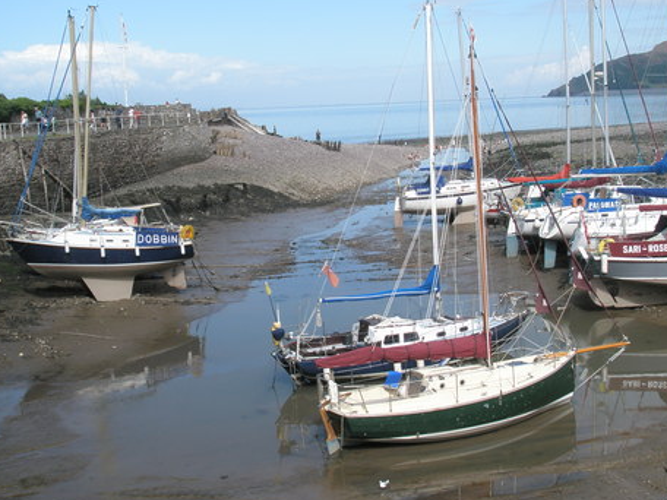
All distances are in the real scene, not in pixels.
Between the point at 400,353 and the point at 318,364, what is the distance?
1737 millimetres

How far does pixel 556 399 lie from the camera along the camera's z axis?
17775 mm

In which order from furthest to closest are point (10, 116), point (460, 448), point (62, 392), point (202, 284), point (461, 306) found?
point (10, 116), point (202, 284), point (461, 306), point (62, 392), point (460, 448)

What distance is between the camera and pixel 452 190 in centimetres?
4472

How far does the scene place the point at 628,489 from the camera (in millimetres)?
14393

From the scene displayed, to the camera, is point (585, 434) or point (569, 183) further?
point (569, 183)

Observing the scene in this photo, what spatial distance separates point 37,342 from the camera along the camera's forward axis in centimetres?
2427

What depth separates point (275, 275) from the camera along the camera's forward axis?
1343 inches

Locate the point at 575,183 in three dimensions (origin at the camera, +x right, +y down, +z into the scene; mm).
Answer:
(10015, -2752, 37643)

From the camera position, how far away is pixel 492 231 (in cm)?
4116

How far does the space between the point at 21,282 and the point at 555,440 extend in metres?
20.6

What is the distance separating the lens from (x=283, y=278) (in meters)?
33.5

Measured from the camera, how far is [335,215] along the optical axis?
170 ft

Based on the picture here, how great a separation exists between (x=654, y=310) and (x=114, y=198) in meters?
29.7

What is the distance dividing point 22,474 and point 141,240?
1362 cm

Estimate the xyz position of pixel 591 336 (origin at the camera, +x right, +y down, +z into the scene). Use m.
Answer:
(6.86, 2.31, 24.10)

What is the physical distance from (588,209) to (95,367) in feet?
59.2

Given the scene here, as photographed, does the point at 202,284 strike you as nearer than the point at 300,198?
Yes

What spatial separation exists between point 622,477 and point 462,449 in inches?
117

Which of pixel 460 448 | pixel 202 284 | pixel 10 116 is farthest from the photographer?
pixel 10 116

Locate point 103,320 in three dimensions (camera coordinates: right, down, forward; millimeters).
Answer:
(-6785, 2093, 27109)

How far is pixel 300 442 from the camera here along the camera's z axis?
17.7 m

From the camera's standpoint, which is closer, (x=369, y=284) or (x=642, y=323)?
(x=642, y=323)
